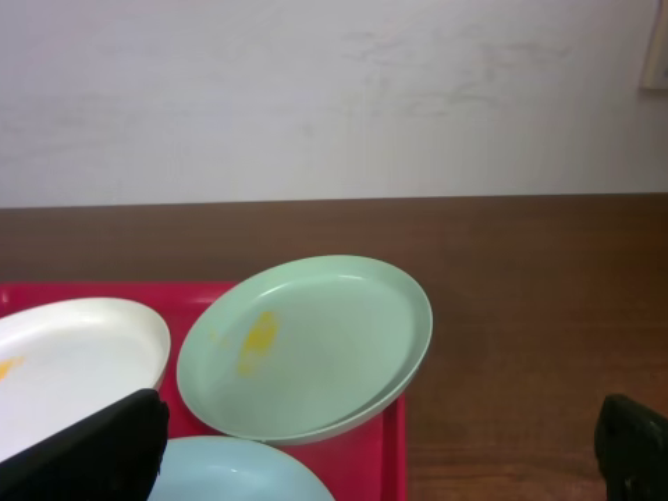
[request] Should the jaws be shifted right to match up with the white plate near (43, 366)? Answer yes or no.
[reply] no
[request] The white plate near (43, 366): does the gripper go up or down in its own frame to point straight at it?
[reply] It's down.
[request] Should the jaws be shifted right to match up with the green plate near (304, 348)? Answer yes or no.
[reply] no
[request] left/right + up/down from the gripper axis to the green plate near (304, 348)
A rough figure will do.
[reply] Shift 6 centimetres left and 14 centimetres down.
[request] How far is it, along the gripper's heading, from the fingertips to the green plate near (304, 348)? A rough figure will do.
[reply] The green plate near (304, 348): 21 centimetres.
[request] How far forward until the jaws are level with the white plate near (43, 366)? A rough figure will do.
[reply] About 20 centimetres.
